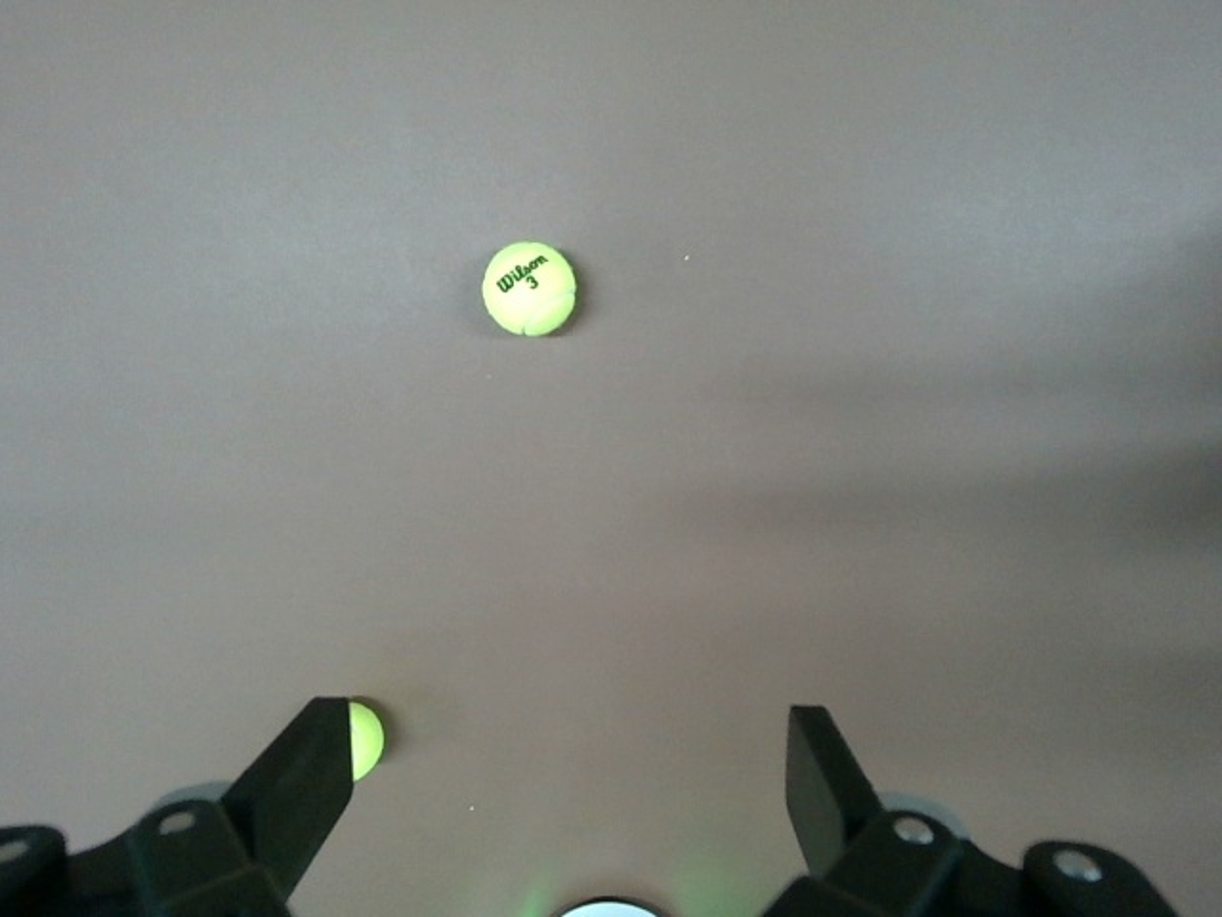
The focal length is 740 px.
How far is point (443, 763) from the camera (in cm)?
67.5
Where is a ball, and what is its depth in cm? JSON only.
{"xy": [527, 277], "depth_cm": 52.6}
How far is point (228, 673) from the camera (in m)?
0.657
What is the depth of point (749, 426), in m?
0.606
